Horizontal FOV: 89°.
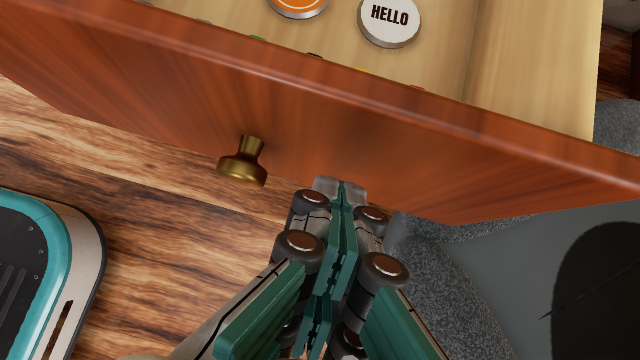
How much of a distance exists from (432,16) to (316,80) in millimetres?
232

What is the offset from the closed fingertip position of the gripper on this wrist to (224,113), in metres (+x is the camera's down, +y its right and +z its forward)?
(-0.059, -0.049, 0.011)

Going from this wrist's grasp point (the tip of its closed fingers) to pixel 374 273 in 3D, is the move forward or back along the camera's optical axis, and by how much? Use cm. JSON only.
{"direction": "back", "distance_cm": 5.8}

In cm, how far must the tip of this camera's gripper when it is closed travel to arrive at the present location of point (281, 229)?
68.7

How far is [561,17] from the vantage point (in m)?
0.176

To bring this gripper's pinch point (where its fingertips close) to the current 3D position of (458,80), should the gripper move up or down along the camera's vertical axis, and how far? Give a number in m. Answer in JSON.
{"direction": "up", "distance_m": 0.112}

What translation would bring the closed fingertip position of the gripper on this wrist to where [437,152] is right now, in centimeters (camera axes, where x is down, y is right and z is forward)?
(-3.8, 4.6, -1.3)

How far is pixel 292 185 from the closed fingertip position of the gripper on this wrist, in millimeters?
704

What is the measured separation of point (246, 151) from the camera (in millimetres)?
179

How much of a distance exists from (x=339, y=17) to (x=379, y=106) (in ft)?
0.657

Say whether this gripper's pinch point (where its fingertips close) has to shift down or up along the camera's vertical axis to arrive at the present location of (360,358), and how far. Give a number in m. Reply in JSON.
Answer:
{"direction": "down", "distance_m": 0.026}

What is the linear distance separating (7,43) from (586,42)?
0.872 ft

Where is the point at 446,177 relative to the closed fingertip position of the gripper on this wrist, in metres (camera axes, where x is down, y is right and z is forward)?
(-0.028, 0.059, 0.013)

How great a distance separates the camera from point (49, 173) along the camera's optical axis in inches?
31.08

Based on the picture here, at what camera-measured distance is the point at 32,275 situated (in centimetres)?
56.3

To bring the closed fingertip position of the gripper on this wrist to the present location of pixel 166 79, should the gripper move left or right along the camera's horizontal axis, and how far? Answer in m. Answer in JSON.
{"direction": "left", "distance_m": 0.067}

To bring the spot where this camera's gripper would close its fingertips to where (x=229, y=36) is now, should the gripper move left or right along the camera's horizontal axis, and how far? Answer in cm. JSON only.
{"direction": "left", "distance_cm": 3.4}

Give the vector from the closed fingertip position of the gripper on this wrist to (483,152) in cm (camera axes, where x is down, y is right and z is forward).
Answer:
(-3.7, 5.9, -2.4)

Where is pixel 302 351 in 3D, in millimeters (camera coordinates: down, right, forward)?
(59, -6, 113)

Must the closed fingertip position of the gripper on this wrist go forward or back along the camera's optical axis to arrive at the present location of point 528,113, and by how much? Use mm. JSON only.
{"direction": "forward", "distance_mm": 33}
